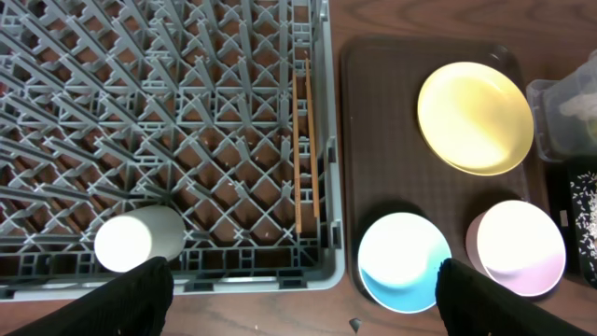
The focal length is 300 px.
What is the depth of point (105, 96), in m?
0.409
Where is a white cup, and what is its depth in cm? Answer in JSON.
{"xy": [140, 240], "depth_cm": 30.5}
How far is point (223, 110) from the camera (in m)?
0.438
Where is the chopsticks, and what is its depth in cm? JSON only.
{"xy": [297, 149], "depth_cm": 42.9}
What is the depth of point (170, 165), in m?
0.414
